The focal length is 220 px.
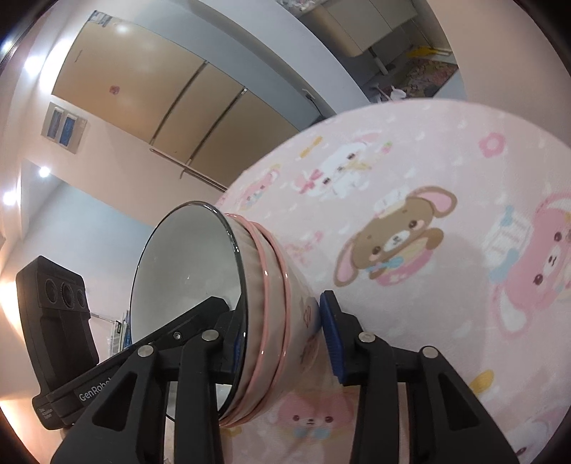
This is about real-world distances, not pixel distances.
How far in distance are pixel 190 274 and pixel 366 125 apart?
0.682 feet

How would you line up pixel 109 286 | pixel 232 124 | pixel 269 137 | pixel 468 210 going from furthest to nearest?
pixel 109 286 → pixel 269 137 → pixel 232 124 → pixel 468 210

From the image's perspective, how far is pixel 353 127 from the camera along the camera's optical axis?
0.202 m

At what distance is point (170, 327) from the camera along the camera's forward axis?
0.341ft

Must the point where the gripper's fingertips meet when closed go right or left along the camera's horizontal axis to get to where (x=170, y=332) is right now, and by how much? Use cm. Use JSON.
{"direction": "left", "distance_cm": 6.4}

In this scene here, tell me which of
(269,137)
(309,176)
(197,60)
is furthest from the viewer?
(269,137)

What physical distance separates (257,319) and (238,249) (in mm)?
25

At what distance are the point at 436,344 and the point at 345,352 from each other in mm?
62

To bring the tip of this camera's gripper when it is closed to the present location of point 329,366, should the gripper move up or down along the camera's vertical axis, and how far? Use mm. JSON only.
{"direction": "down", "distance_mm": 47}

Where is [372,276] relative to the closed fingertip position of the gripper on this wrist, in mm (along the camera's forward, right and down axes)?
(3, 56, -12)

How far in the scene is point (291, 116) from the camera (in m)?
1.531

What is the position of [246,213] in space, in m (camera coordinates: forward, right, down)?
(0.287, -0.050, -0.032)

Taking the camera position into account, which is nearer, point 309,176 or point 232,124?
point 309,176

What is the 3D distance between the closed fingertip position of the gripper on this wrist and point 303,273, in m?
0.049

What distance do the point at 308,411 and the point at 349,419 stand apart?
32mm

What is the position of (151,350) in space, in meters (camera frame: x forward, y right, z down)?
(0.064, -0.050, 0.043)

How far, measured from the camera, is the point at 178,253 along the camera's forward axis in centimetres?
13.3

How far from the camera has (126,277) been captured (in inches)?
95.14

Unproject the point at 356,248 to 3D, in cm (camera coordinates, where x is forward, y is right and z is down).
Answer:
(14.9, 5.1, 0.7)

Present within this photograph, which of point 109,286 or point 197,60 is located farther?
point 109,286

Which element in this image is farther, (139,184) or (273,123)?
(139,184)

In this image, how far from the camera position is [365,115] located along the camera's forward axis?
196 mm

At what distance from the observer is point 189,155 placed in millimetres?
1039

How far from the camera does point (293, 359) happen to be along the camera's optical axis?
0.266ft

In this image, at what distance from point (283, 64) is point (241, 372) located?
1.359m

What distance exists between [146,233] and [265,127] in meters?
3.023

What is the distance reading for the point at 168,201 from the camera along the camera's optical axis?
5.522 ft
